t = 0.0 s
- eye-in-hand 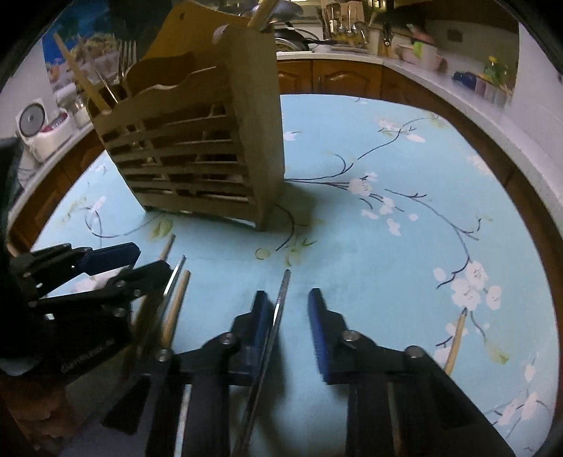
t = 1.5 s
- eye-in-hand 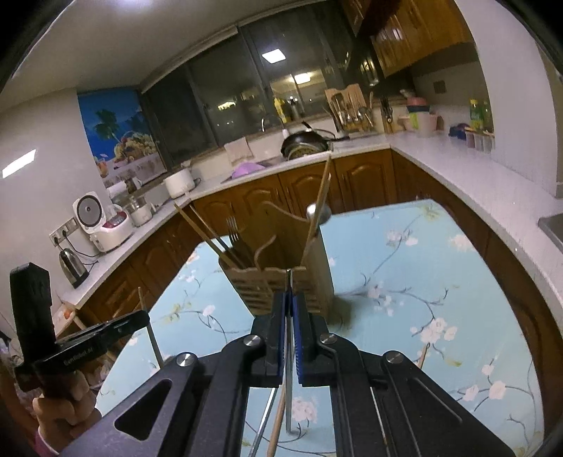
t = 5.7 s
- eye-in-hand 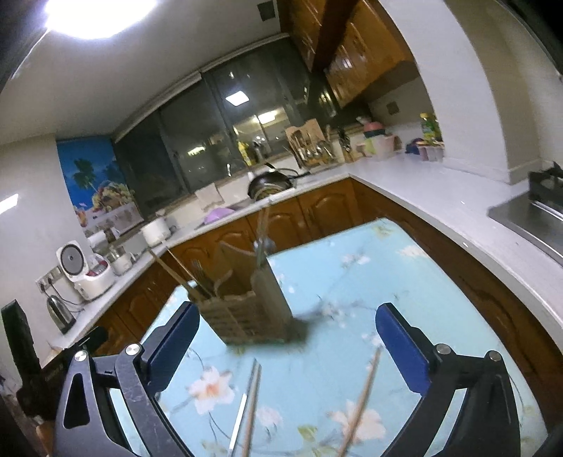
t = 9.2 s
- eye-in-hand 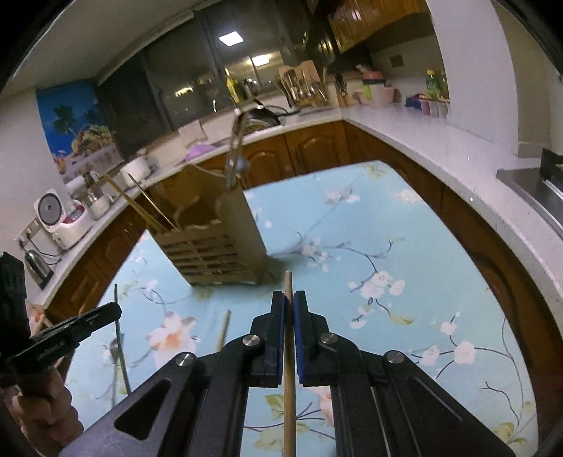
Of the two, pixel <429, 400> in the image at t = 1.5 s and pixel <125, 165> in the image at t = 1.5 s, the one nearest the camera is pixel <429, 400> in the image at t = 1.5 s.
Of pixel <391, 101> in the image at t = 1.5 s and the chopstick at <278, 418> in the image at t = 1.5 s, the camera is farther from pixel <391, 101> in the image at t = 1.5 s.
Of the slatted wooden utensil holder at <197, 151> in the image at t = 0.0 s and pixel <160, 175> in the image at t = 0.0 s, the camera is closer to the slatted wooden utensil holder at <197, 151> in the image at t = 0.0 s.
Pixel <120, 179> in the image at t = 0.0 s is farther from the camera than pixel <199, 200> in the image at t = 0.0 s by 9 cm.
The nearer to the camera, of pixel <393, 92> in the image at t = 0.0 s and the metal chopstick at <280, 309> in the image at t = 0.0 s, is the metal chopstick at <280, 309> in the image at t = 0.0 s.
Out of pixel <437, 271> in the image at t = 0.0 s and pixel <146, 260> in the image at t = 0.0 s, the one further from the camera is pixel <146, 260> in the image at t = 0.0 s.
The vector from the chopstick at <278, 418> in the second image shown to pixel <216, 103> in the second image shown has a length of 226 cm.
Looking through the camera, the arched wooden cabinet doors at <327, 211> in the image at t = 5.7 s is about 133 cm away.
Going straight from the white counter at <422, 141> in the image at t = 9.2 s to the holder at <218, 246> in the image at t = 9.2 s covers 55 cm.
